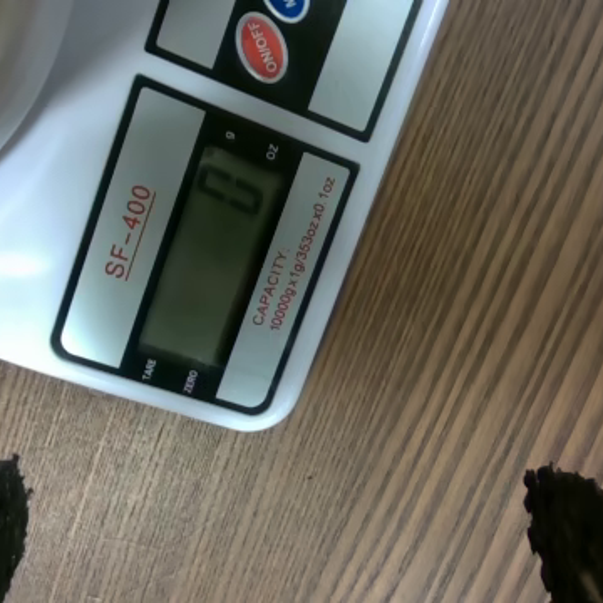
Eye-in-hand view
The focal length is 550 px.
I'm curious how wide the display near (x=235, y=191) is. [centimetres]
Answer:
2.1 centimetres or so.
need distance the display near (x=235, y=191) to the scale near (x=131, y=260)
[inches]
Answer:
roughly 1.2 inches
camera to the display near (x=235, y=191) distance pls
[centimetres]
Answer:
It's 12.9 centimetres away.
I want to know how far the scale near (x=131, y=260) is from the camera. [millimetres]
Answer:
Approximately 128 millimetres.
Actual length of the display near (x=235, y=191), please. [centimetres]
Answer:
Maybe 5.0 centimetres.
